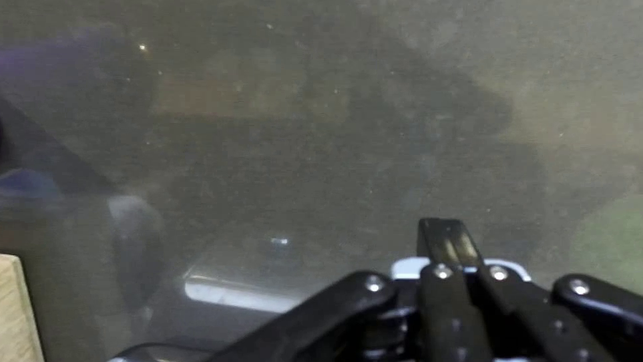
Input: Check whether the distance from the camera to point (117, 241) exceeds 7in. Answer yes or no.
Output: yes
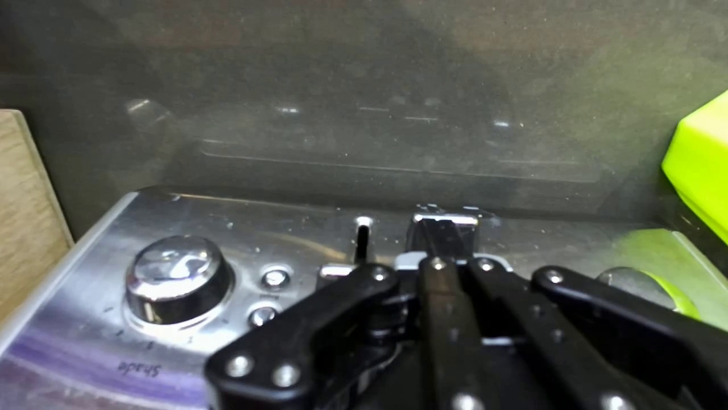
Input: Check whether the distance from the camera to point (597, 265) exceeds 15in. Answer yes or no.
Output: no
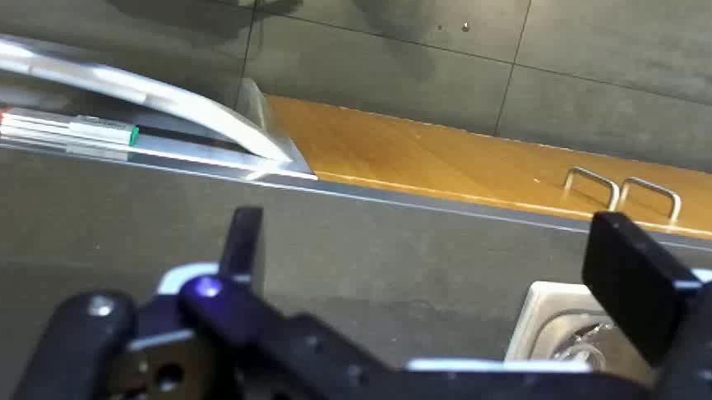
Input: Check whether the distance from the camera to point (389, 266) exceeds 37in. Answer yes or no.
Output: no
